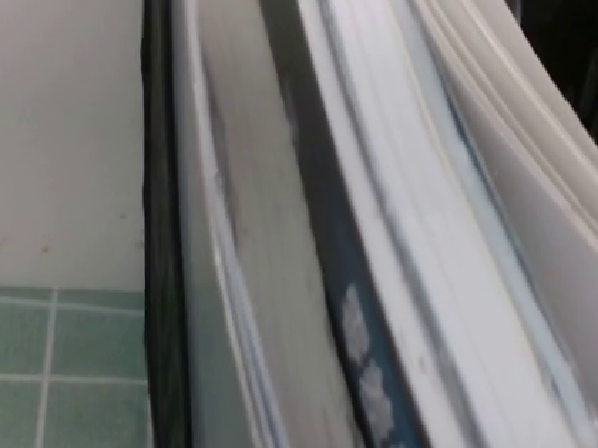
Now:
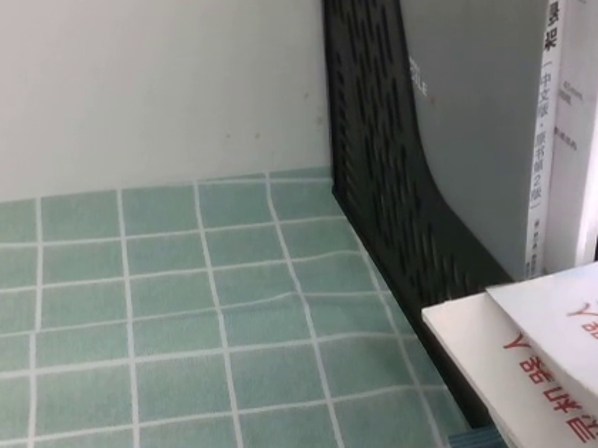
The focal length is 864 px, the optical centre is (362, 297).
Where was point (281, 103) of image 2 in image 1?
[86, 218]
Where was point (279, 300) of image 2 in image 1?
out of view
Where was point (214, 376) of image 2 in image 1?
out of view
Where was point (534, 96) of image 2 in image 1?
out of view
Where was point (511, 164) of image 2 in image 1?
out of view
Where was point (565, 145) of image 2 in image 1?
out of view
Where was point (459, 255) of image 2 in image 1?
out of view
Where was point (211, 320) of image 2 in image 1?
out of view
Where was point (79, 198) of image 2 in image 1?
out of view
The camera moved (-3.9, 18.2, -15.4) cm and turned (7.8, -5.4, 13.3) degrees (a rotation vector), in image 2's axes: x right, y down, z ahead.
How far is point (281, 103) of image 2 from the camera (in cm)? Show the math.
Same point in image 1: (86, 218)
Lens distortion: small
With the camera's turn undone = (86, 218) rotated by (-7.8, 5.4, -13.3) degrees = (175, 390)
Shift in y = 390 − 103 = 287 px
Pixels from centre = 390 − 297 = 93 px
Depth = (focal length × move down − pixels from centre × move ahead) / shift = (864 × 18.2 − 93 × (-15.4)) / 287 = (15724.8 − (-1432.2)) / 287 = 17157 / 287 = 59.8 cm
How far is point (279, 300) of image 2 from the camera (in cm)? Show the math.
Same point in image 1: out of view, so can't triangulate
Estimated depth ≈ 51.9 cm
